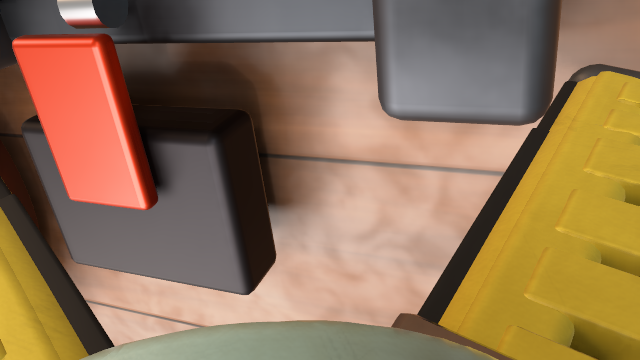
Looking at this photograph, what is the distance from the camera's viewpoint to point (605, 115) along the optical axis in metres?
0.091

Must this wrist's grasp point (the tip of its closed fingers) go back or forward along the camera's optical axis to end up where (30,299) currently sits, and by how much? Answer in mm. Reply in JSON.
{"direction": "back", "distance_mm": 42}

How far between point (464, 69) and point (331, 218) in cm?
15.8

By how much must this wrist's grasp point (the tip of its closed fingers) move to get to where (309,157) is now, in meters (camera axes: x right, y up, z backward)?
(0.003, 0.008, -0.163)

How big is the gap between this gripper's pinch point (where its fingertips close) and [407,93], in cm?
5.7

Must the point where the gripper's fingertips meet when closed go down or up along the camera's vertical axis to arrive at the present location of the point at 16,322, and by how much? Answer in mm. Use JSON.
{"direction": "down", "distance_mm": 22}

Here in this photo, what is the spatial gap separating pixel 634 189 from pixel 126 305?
391 mm

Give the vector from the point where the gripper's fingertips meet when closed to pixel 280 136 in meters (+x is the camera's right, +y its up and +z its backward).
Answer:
(-0.012, 0.019, -0.164)

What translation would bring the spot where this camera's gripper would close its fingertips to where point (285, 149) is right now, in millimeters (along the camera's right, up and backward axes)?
(-10, 13, -167)

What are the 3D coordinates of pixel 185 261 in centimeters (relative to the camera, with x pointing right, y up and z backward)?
(-6.7, -4.1, -27.6)

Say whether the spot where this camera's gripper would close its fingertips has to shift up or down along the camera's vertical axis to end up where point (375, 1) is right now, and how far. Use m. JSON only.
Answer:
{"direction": "up", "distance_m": 0.046}

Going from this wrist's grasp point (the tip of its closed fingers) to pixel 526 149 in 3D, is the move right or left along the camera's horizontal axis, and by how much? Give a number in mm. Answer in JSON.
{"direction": "right", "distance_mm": 42}

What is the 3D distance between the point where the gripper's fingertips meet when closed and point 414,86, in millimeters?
58

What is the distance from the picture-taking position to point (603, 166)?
0.264ft

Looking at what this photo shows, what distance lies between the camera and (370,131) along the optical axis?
0.855 ft

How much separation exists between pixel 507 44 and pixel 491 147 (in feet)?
0.346

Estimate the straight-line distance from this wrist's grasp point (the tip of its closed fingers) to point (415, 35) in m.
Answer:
0.059

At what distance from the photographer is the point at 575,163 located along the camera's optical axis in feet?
0.271

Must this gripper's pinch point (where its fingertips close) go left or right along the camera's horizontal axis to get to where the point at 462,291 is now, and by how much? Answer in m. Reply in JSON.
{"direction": "right", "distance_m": 0.026}

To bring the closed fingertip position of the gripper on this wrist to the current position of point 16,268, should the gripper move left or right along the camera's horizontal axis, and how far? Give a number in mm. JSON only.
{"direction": "left", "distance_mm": 36}
